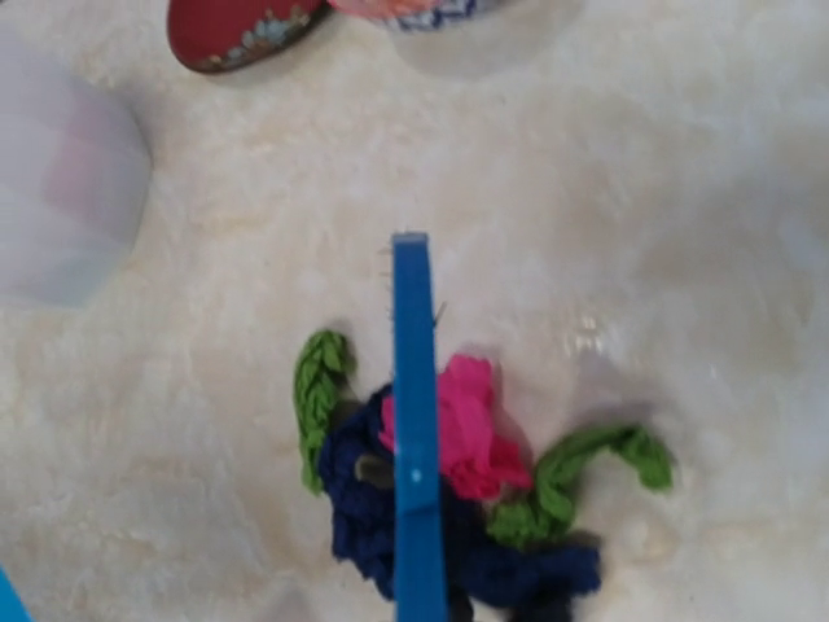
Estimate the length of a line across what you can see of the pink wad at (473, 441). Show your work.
Actual size ≈ 6.0 cm
Opposite edges: (447, 366), (494, 498)
Size in the image = √((494 - 447)² + (498 - 366)²) = 140 px
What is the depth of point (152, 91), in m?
0.44
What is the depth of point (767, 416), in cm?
22.5
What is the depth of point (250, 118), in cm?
38.4
